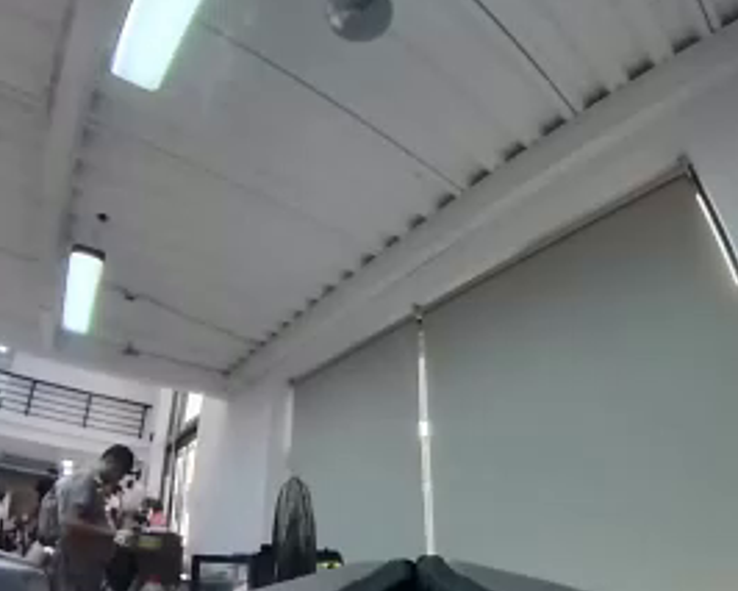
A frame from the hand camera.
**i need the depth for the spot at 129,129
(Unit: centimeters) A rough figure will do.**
Around 212 cm.

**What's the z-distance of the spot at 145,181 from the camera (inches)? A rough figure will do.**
97 in from the camera.

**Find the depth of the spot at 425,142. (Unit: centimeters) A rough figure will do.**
Somewhere near 224 cm.

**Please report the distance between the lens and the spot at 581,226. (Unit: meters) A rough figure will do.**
Looks like 2.13 m.

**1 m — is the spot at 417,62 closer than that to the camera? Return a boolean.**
False

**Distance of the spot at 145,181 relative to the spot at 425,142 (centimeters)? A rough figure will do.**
Estimated: 169 cm.

